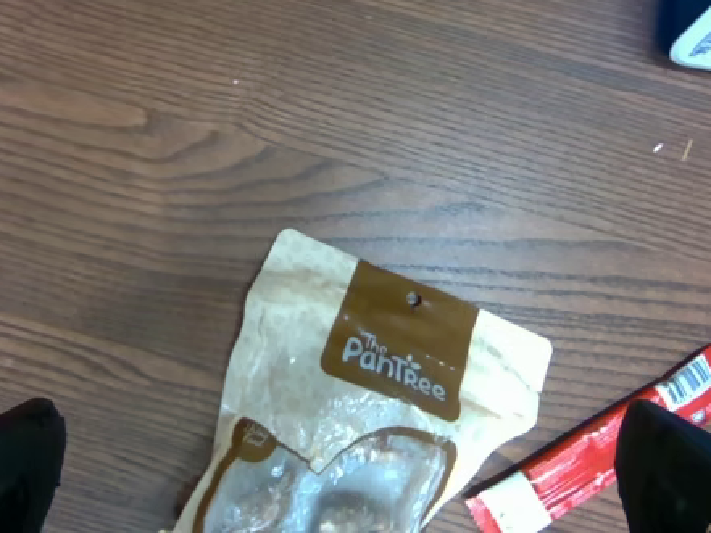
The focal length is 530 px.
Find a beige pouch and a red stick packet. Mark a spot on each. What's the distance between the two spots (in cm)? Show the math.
Beige pouch: at (384, 380), depth ≈ 24.6 cm
Red stick packet: at (563, 475), depth ≈ 26.6 cm
Gap in the image plane ≈ 10.9 cm
Depth gap = 26.6 - 24.6 = 2.0 cm
Straight-line distance = √(gap in the image plane² + depth gap²) = √(10.9² + 2.0²) = 11.1 cm
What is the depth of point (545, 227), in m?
0.286
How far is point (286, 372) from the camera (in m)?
0.251
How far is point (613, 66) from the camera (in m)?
0.294
